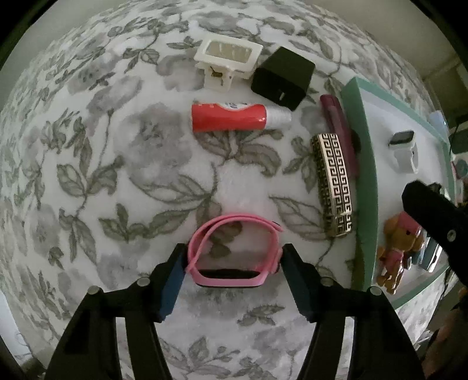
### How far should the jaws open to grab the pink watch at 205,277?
6.2 centimeters

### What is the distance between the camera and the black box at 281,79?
10.9 centimeters

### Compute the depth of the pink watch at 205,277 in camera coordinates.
10.3 centimeters

